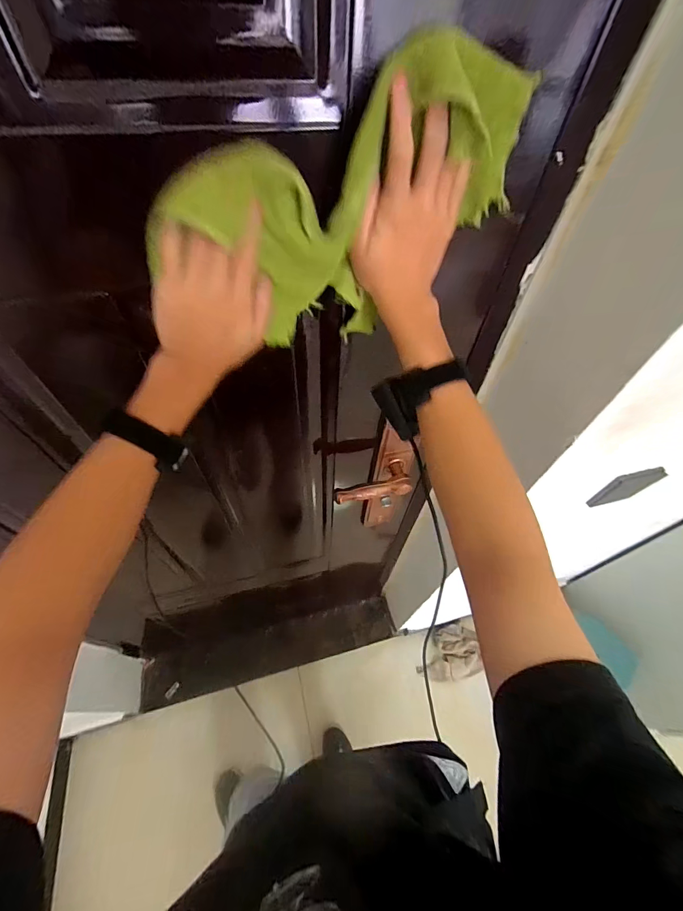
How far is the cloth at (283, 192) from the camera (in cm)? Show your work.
Edges: (152, 279), (518, 67)
Actual span ~ 35.0 cm
Apparent span = sqrt((518 - 152)**2 + (279 - 67)**2) = 423 px
Focal length ~ 360 px
Depth = focal length * actual span / apparent span = 360 * 35.0 / 423 = 29.8 cm
